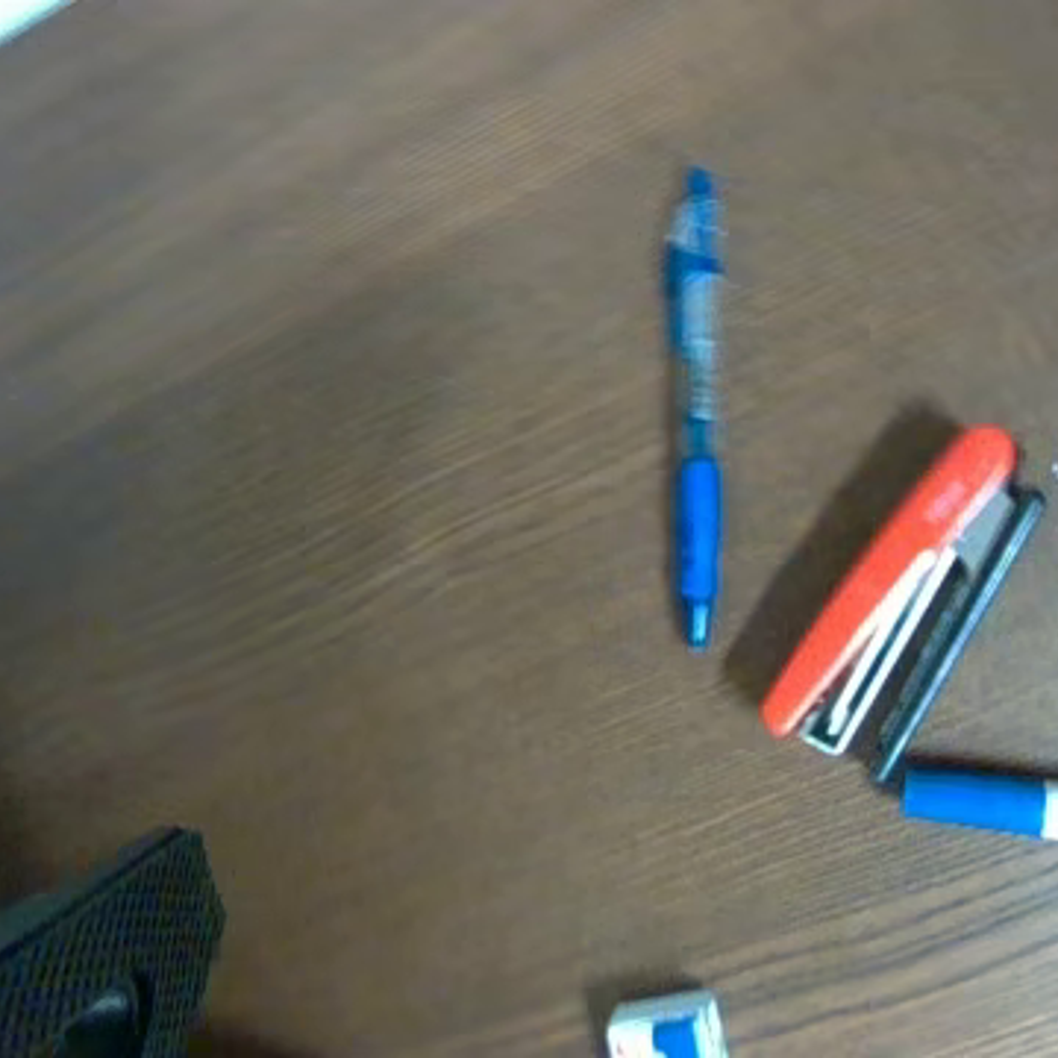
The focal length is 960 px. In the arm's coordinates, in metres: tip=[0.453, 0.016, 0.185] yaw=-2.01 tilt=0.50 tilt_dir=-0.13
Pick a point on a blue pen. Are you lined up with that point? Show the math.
Blue pen: at (692, 268)
Going straight down, the gripper lands at: (781, 679)
Offset right in the picture ≈ -0.026 m
Offset up in the picture ≈ 0.121 m
Picture right, in the arm's axes = (cos(yaw), sin(yaw)) = (cos(-2.01), sin(-2.01)) = (-0.425, -0.905)
Picture up, in the arm's axes = (-sin(yaw), cos(yaw)) = (0.905, -0.425)
Move = offset right × picture right + offset up × picture up = -0.026 × (-0.425, -0.905) + 0.121 × (0.905, -0.425) = (0.121, -0.028) m
New position = tip + move = (0.453, 0.016) + (0.121, -0.028) = (0.574, -0.012) m
Distance to move = √(0.121² + (-0.028)²) = 0.124 m
Lined up (within 0.02 m)? 0.124 ≥ 0.02, so no
